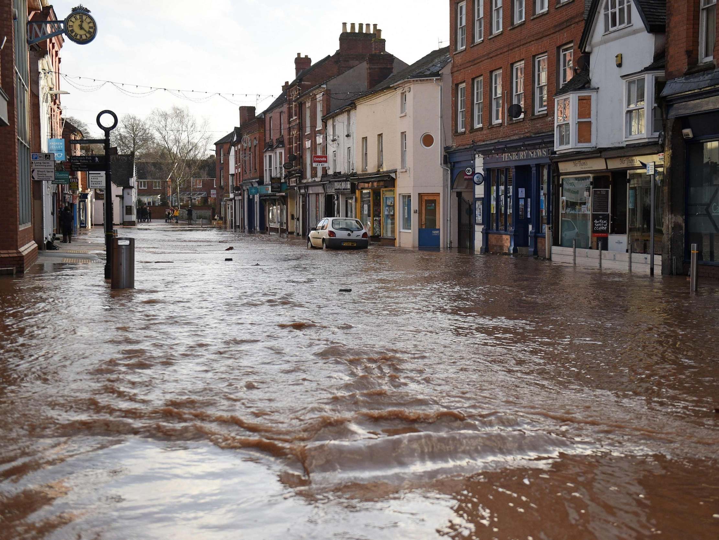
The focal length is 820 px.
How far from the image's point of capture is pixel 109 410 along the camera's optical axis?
20.6 feet

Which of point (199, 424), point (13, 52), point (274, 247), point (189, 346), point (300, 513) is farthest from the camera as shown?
point (274, 247)

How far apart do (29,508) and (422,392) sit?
11.4 ft

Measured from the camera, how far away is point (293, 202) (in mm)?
66000

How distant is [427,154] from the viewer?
127 feet

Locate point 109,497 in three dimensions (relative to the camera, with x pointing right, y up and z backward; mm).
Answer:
(-1343, -1219, -4426)

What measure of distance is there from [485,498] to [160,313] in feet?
28.0

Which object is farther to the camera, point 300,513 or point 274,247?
point 274,247

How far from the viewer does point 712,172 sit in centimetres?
1919

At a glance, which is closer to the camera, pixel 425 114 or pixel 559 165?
pixel 559 165

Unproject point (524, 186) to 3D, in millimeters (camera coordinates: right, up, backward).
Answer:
(6138, 3126, -30766)

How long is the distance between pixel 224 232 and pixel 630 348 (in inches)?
2303

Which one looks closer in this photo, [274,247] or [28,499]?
[28,499]

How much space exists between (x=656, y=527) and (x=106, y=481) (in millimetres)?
2971

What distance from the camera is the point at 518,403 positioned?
6.59 meters

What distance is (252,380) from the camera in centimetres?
741

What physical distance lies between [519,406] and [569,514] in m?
2.26

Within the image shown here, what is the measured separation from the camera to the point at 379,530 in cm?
401

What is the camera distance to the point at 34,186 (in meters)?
27.5

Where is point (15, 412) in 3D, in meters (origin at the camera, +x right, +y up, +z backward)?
(-2.60, -1.08, -6.25)

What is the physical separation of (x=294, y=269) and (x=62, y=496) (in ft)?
58.5

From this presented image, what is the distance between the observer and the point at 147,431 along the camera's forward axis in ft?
18.8

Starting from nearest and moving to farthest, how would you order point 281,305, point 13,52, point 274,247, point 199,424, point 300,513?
point 300,513
point 199,424
point 281,305
point 13,52
point 274,247
